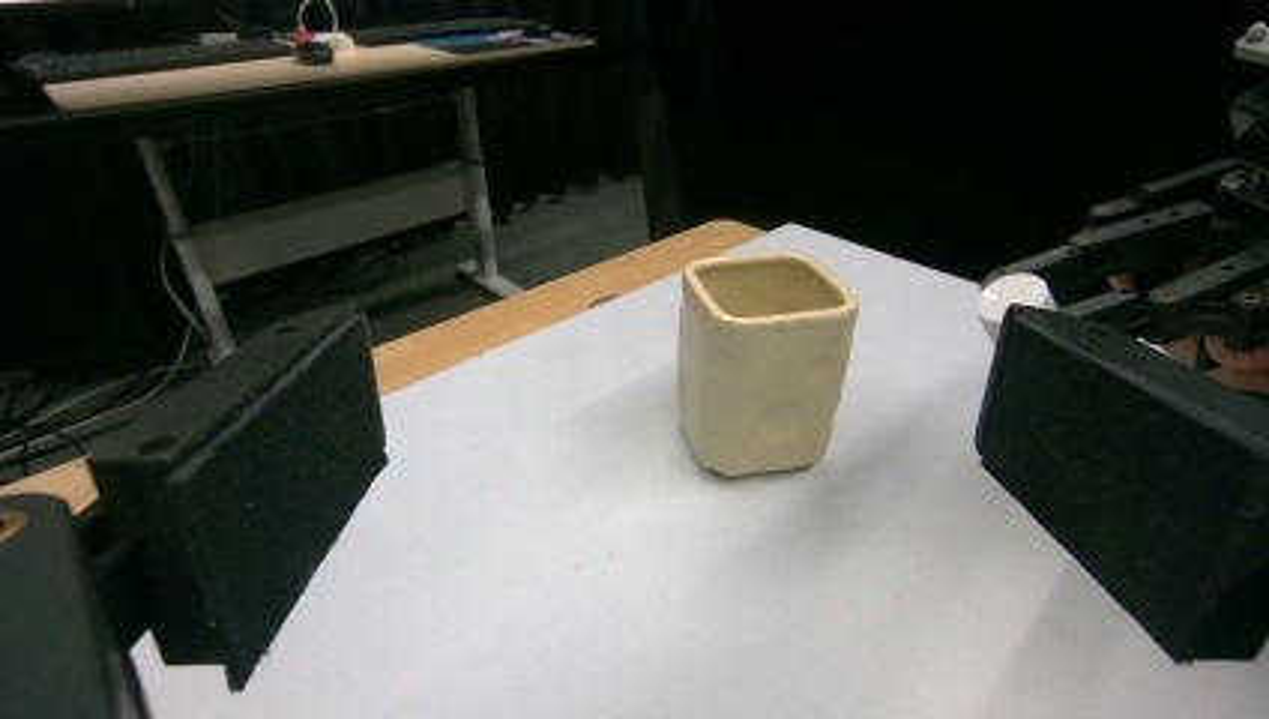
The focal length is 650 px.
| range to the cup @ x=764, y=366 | 33.5 cm |
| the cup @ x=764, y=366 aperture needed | 9.5 cm |
